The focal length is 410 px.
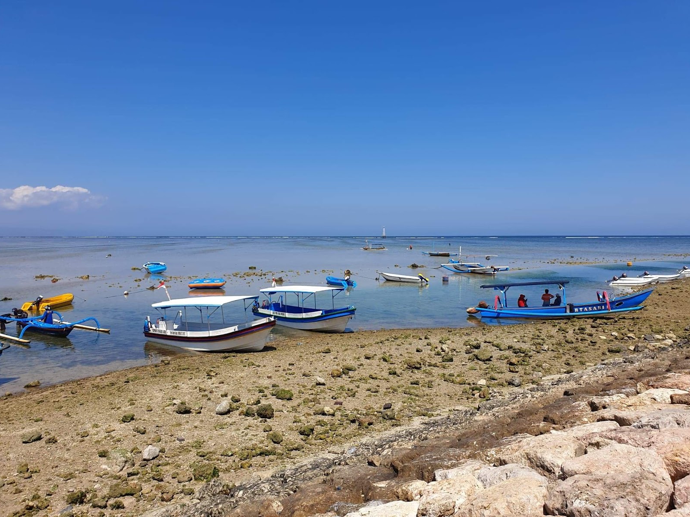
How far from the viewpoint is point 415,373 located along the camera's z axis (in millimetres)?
18215

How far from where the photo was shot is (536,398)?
13880 millimetres

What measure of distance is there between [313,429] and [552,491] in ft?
27.1

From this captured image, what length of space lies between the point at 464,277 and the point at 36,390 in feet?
174

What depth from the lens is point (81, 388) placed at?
18010 millimetres

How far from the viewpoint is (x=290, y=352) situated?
76.3ft

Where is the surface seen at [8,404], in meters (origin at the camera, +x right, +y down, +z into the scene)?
(-13.43, 5.85, 16.31)

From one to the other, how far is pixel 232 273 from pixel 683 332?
5780 cm

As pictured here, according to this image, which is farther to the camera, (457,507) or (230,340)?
(230,340)

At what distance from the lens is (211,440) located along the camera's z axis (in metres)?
12.4

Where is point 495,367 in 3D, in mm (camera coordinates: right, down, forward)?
(6932, 5033, 18825)

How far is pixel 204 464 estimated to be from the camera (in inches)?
434

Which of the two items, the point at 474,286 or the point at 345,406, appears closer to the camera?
the point at 345,406

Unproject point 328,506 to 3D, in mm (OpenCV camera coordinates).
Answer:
(-326, 4834, 7953)

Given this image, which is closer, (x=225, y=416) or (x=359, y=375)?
(x=225, y=416)

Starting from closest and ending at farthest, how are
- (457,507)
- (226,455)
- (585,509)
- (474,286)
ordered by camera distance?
(585,509) → (457,507) → (226,455) → (474,286)

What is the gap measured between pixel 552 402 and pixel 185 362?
17740 millimetres

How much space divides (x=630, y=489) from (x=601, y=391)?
8.60 m

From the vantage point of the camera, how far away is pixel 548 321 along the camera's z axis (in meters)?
30.0

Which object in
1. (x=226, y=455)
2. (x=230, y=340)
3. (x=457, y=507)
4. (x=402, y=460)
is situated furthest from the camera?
(x=230, y=340)

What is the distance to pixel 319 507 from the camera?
314 inches

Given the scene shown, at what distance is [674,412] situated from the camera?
26.8 ft

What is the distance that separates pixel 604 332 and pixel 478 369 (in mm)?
11596
